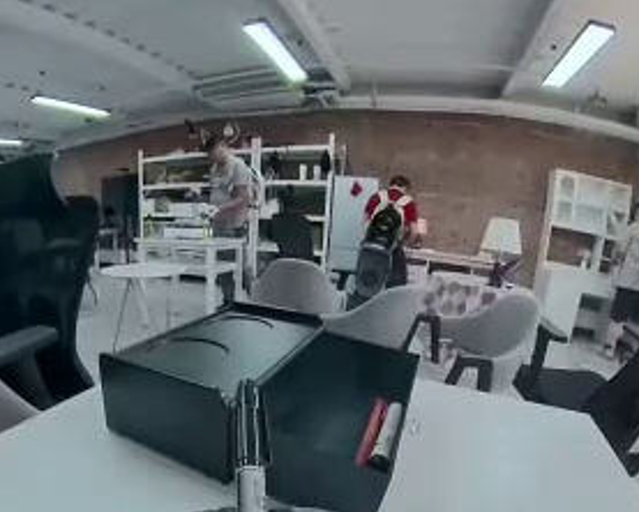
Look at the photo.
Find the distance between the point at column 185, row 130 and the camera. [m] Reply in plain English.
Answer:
I'd estimate 4.69 m.
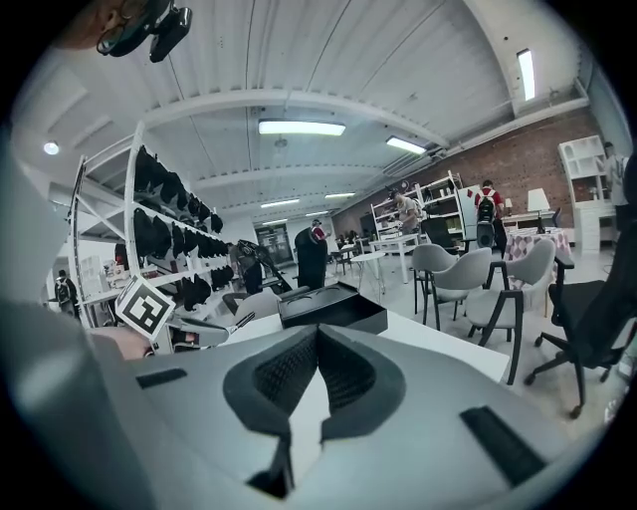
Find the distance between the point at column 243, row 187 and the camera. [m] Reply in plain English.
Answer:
I'd estimate 3.35 m.
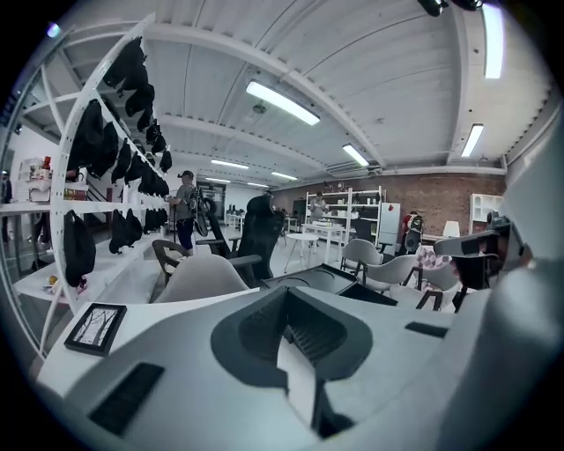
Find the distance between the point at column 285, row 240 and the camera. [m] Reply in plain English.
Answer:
I'd estimate 4.17 m.
